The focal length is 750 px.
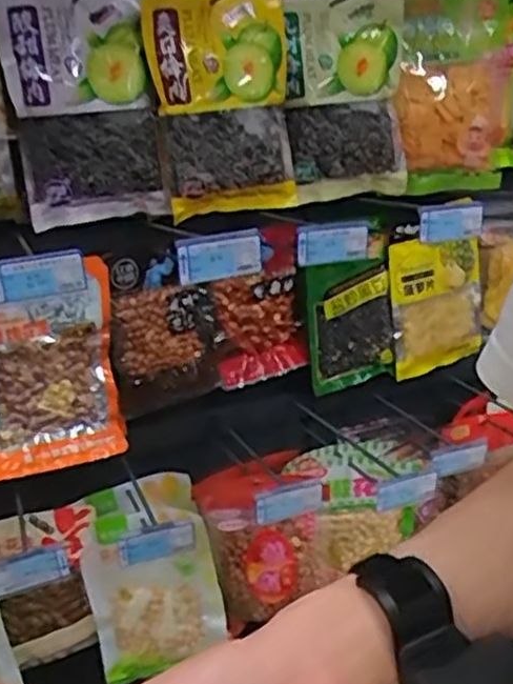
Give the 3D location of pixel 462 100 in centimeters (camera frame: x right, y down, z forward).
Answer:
(29.7, -34.8, 106.9)

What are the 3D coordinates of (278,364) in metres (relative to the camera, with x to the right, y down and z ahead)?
(0.033, 0.034, 1.127)

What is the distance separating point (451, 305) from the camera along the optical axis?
1200mm

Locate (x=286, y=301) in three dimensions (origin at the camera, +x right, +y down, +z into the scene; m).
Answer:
(0.045, -0.060, 1.112)

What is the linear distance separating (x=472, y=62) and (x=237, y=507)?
70.6 cm

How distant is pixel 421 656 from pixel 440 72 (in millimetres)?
898

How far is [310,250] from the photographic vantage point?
82.5cm

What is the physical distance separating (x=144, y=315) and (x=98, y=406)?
0.437 feet

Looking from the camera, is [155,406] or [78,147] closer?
[78,147]

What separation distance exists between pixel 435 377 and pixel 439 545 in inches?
37.82

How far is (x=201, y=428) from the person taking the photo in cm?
117.2

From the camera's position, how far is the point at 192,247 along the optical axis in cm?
71.1

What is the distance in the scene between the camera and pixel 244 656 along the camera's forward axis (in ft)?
1.10

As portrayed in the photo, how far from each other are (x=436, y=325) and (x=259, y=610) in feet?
1.69

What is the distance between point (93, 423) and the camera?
960 mm

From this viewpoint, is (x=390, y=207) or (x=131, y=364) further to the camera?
(x=390, y=207)

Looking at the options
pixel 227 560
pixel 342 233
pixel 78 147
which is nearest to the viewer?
pixel 342 233

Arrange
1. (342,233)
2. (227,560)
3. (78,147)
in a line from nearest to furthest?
1. (342,233)
2. (78,147)
3. (227,560)

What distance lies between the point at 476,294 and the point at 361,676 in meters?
0.99

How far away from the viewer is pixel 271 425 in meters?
1.23

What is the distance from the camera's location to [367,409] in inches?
51.18

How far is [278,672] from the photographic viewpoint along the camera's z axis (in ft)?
1.11
